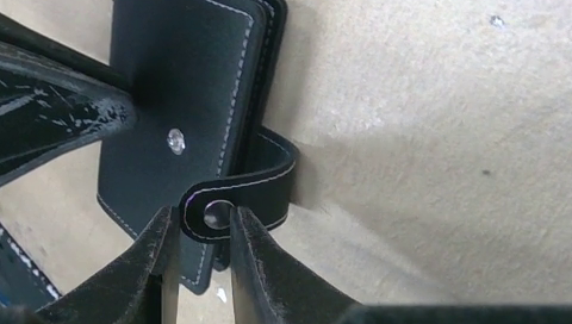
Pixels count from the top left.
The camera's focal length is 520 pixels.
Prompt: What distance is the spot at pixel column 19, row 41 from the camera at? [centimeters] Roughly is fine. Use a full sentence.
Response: Along the camera's viewing axis, the spot at pixel column 19, row 41 is 16 cm out.

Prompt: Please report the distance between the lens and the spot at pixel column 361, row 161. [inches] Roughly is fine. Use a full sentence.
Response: Along the camera's viewing axis, the spot at pixel column 361, row 161 is 6 in out.

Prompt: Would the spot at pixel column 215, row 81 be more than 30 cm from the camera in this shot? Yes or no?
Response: no

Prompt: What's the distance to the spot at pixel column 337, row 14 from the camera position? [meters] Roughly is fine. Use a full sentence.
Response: The camera sees the spot at pixel column 337, row 14 at a depth of 0.15 m.

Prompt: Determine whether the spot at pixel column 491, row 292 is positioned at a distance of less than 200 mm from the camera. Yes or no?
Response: yes

